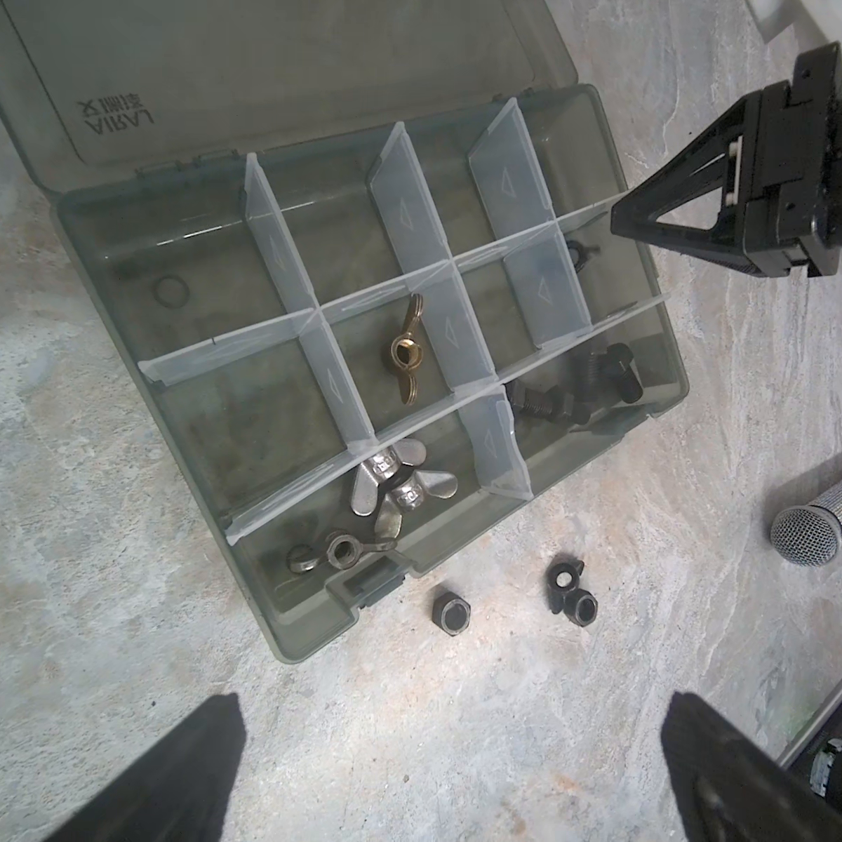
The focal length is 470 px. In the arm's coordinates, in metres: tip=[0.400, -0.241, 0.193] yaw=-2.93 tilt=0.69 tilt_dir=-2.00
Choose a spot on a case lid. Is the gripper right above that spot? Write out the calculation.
Case lid: pixel (128, 85)
Where the gripper would land: (301, 573)
Offset right in the picture ≈ -0.086 m
Offset up in the picture ≈ 0.224 m
Picture right, in the arm's axes = (cos(yaw), sin(yaw)) = (cos(-2.93), sin(-2.93)) = (-0.978, -0.210)
Picture up, in the arm's axes = (-sin(yaw), cos(yaw)) = (0.210, -0.978)
Move = offset right · picture right + offset up · picture up = -0.086 · (-0.978, -0.210) + 0.224 · (0.210, -0.978) = (0.131, -0.201) m
New position = tip + move = (0.400, -0.241) + (0.131, -0.201) = (0.531, -0.442) m
Distance to move = √(0.131² + (-0.201)²) = 0.240 m
Lined up (within 0.02 m)? 0.240 ≥ 0.02, so no
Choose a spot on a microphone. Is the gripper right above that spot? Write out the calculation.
Microphone: pixel (810, 530)
Where the gripper would land: (301, 573)
Offset right in the picture ≈ 0.424 m
Offset up in the picture ≈ 0.004 m
Picture right, in the arm's axes = (cos(yaw), sin(yaw)) = (cos(-2.93), sin(-2.93)) = (-0.978, -0.210)
Picture up, in the arm's axes = (-sin(yaw), cos(yaw)) = (0.210, -0.978)
Move = offset right · picture right + offset up · picture up = 0.424 · (-0.978, -0.210) + 0.004 · (0.210, -0.978) = (-0.414, -0.093) m
New position = tip + move = (0.400, -0.241) + (-0.414, -0.093) = (-0.014, -0.334) m
Distance to move = √((-0.414)² + (-0.093)²) = 0.424 m
Lined up (within 0.02 m)? 0.424 ≥ 0.02, so no
